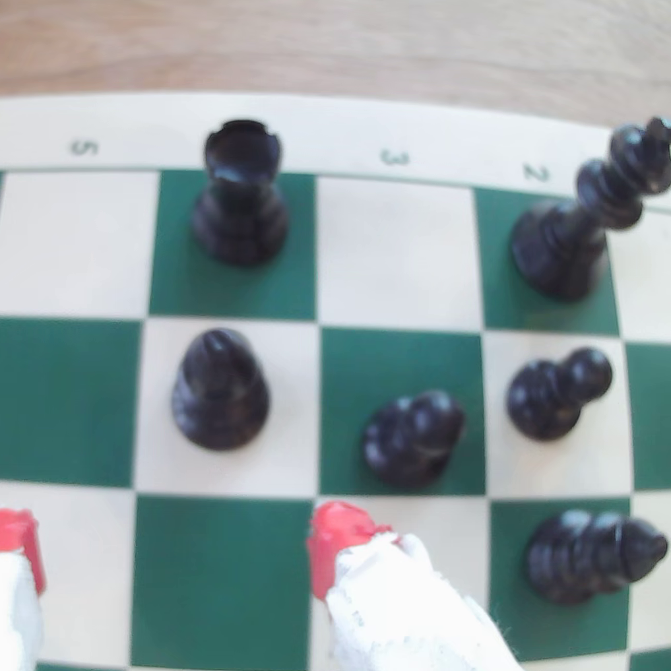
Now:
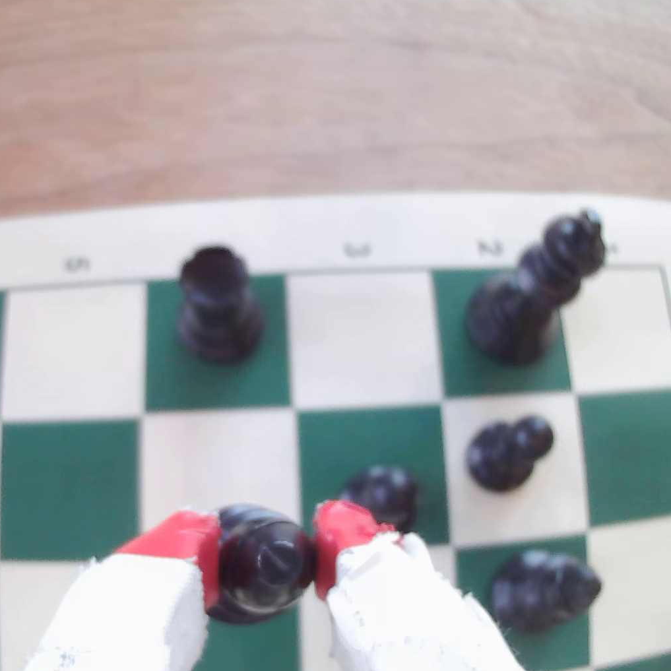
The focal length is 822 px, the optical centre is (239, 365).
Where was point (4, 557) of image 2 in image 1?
out of view
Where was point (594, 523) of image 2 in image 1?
[638, 487]
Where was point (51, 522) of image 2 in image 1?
[30, 433]
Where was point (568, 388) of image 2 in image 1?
[616, 333]
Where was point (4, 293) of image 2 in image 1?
[0, 174]
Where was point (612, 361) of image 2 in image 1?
[660, 310]
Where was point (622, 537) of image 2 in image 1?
[666, 506]
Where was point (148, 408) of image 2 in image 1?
[152, 311]
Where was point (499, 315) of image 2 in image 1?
[548, 239]
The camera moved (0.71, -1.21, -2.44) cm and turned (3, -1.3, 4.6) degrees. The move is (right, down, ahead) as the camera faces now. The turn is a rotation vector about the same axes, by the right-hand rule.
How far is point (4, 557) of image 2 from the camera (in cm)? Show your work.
In image 1: out of view, so can't triangulate
Depth by eye ≈ 19.1 cm
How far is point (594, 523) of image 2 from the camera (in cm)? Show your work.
In image 1: (638, 487)
Lens distortion: too large to triangulate
Depth by eye ≈ 18.9 cm
